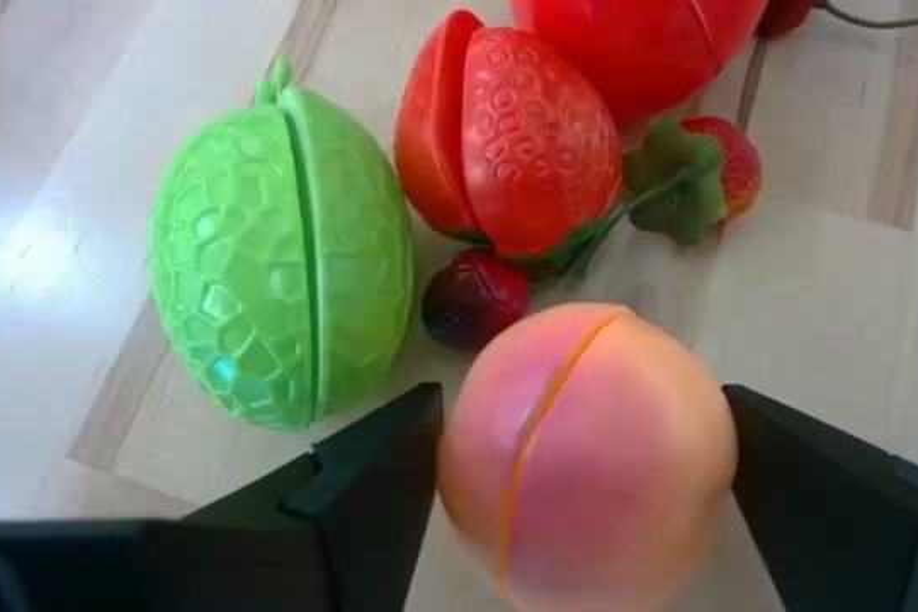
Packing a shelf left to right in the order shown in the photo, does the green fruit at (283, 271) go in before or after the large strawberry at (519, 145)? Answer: before
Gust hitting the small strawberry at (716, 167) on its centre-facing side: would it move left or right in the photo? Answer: right
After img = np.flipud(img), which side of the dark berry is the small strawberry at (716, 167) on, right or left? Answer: right
